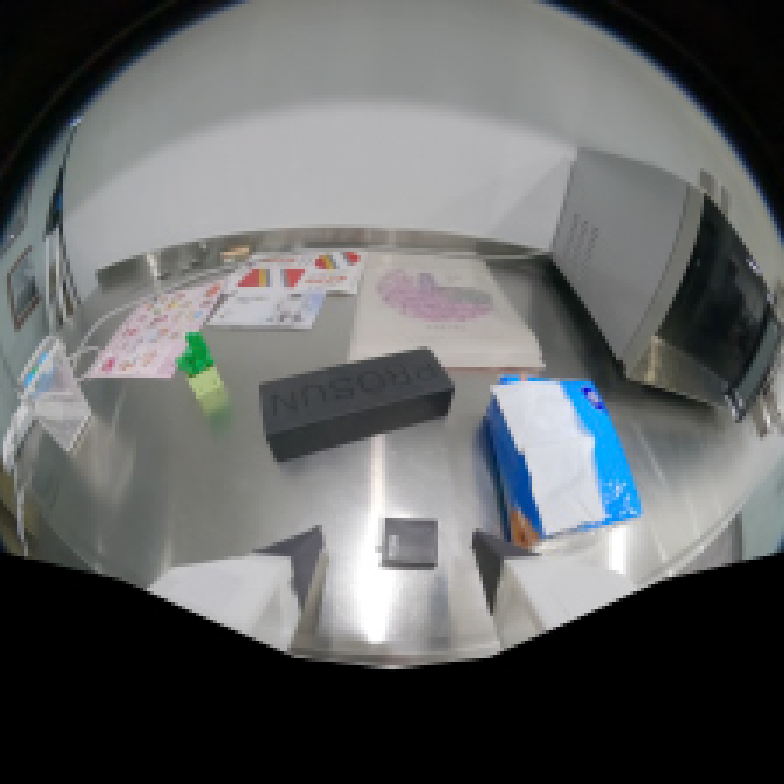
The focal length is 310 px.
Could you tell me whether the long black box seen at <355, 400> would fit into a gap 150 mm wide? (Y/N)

Y

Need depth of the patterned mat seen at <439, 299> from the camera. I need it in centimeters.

39.7

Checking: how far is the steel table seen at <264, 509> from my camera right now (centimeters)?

20.3

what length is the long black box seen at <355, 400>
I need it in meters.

0.154

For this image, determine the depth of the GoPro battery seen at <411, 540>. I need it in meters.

0.185

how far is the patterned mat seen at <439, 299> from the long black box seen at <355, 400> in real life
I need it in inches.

9.1

